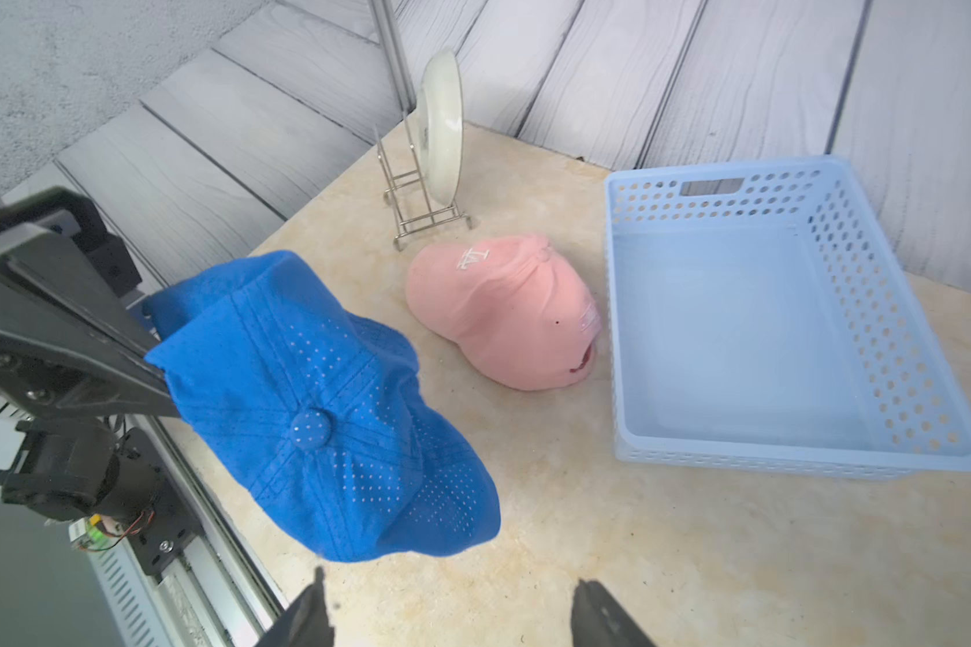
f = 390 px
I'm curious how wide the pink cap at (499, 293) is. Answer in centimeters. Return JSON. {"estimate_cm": 21.9}
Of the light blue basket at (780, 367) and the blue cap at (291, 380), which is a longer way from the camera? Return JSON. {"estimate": "light blue basket"}
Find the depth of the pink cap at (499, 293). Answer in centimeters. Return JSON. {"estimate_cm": 42.5}
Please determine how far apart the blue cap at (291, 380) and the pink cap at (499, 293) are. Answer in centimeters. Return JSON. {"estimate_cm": 31.1}
